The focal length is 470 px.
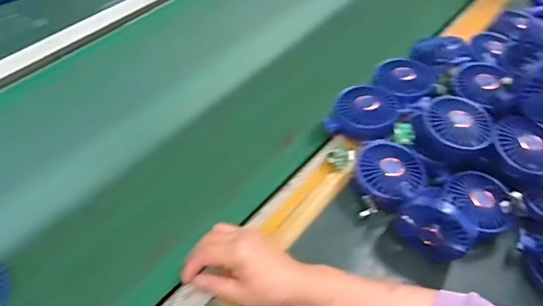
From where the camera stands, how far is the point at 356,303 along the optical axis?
46.9 cm

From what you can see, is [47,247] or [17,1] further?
[17,1]

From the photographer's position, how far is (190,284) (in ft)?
1.661

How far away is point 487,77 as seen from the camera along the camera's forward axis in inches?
24.55

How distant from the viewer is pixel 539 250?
0.538m

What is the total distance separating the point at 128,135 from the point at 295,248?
0.328 metres

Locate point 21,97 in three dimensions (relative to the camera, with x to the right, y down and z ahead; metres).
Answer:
(-0.336, -0.074, 0.663)

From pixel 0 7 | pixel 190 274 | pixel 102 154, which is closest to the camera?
pixel 190 274

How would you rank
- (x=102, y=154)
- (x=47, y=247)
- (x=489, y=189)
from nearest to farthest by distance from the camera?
(x=489, y=189)
(x=47, y=247)
(x=102, y=154)

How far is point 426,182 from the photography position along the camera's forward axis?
1.888ft

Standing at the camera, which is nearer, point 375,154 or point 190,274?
point 190,274

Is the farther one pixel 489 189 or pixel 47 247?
pixel 47 247

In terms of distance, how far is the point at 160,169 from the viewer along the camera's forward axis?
74.7 cm

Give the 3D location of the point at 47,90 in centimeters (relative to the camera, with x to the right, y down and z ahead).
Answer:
(-31.1, -8.6, 68.3)

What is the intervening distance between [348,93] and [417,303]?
29.3 cm

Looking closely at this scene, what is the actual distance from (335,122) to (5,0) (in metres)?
0.576

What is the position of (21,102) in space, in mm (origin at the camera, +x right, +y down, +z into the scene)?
(-335, -67, 662)

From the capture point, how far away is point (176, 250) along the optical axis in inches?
28.81

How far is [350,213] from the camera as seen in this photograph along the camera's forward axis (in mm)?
595

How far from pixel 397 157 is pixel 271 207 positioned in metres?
0.176

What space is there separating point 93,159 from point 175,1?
341 millimetres

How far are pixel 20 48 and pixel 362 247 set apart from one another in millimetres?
603

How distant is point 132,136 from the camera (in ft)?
2.411
